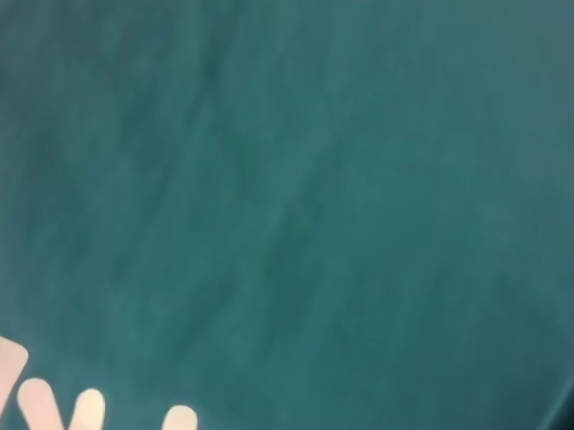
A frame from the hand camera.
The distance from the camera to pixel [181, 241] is 12.5 inches.
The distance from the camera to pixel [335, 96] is 13.5 inches.
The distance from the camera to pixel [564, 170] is 12.3 inches.
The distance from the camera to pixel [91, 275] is 12.4 inches.
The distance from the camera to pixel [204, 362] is 11.5 inches.
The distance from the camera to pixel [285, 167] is 12.9 inches.
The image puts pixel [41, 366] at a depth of 11.8 inches.
